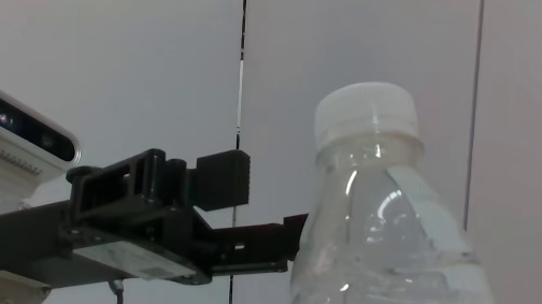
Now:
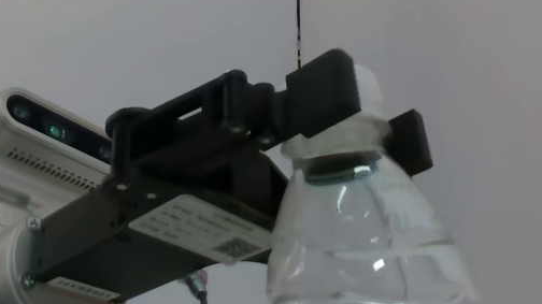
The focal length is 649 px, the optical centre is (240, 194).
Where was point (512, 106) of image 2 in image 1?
[429, 115]
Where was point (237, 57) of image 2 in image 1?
[185, 41]
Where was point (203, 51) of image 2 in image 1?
[152, 32]
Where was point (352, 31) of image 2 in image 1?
[295, 28]
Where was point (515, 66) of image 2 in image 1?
[435, 78]
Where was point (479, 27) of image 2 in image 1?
[407, 38]
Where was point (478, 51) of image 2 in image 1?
[404, 60]
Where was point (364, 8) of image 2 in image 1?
[308, 7]
